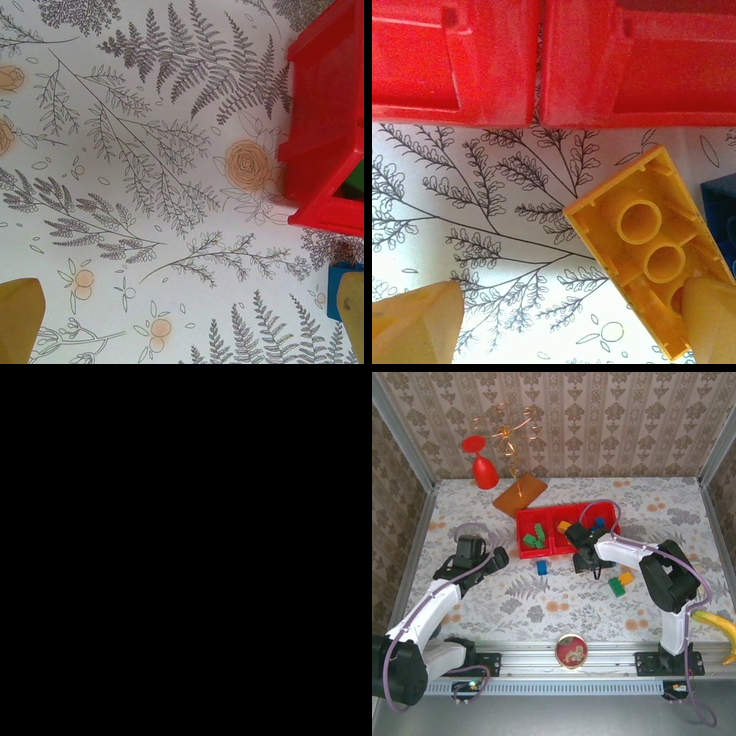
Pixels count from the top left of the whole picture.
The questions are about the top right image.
how far left right up down to get on the yellow brick at column 649, row 242 Approximately 23 mm to the right and 17 mm up.
